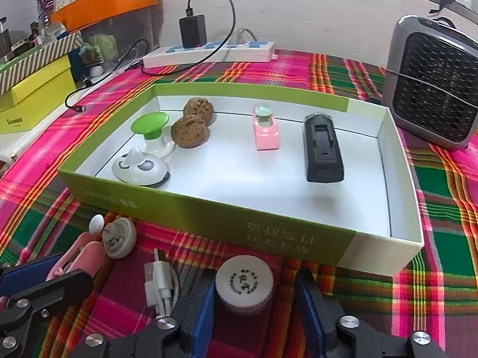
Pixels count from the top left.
**Question:** I'm trying to tell which is farther from the camera, the small white round jar located at (244, 286) or the black block located at (322, 150).
**Answer:** My answer is the black block.

**Question:** Please check if the black block located at (322, 150)'s width goes beyond 1 centimeter. (yes/no)
**Answer:** Yes.

